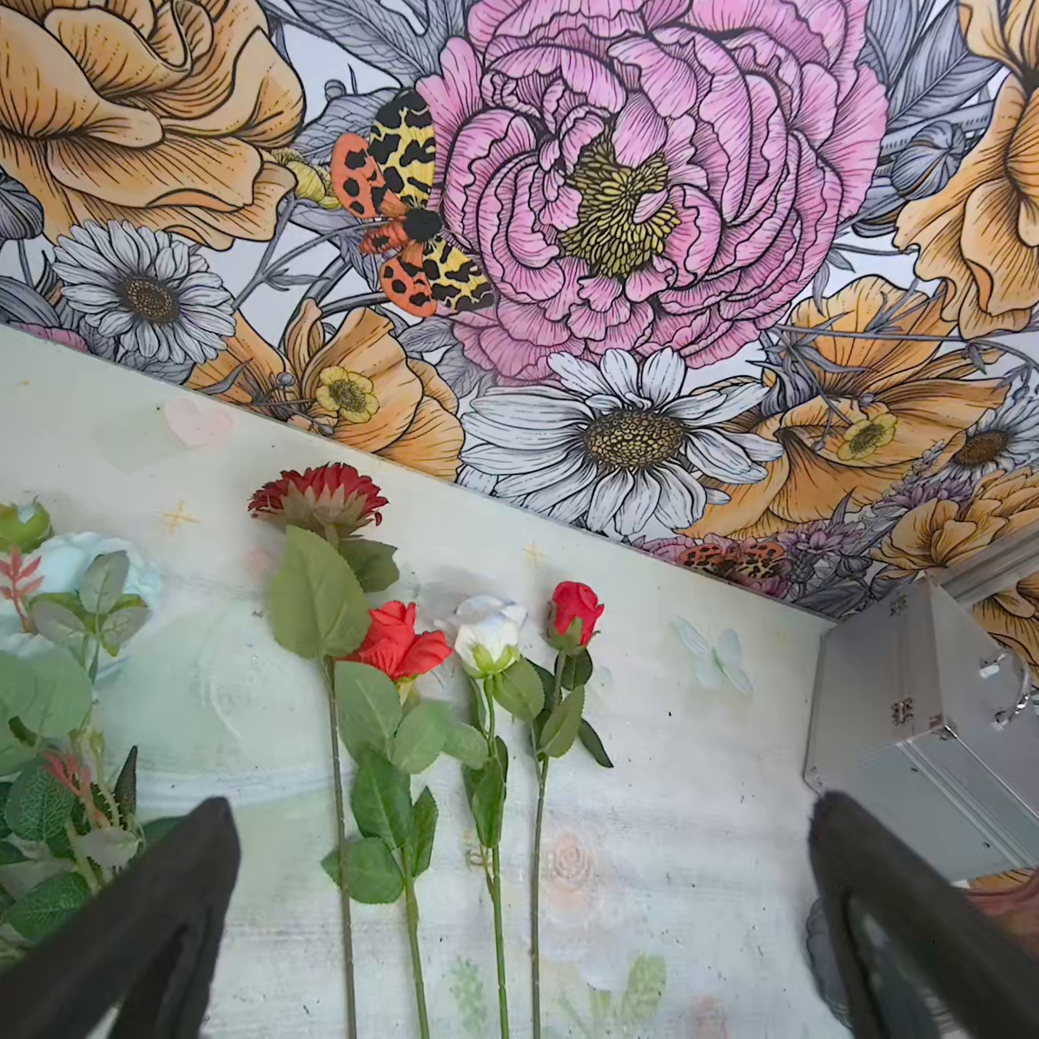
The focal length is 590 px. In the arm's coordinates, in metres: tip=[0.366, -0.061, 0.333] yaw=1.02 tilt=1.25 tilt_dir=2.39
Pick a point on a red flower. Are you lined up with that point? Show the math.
Red flower: pixel (396, 650)
Spot straight below the gripper: (215, 986)
Error right in the picture ≈ 0.058 m
Error up in the picture ≈ 0.179 m
Picture right, in the arm's axes = (cos(yaw), sin(yaw)) = (cos(1.02), sin(1.02)) = (0.523, 0.852)
Picture up, in the arm's axes = (-sin(yaw), cos(yaw)) = (-0.852, 0.523)
Move = error right × picture right + error up × picture up = 0.058 × (0.523, 0.852) + 0.179 × (-0.852, 0.523) = (-0.122, 0.143) m
Goal = tip + move = (0.366, -0.061) + (-0.122, 0.143) = (0.244, 0.082) m
Distance to move = √((-0.122)² + 0.143²) = 0.188 m
Lined up (within 0.02 m)? 0.188 ≥ 0.02, so no
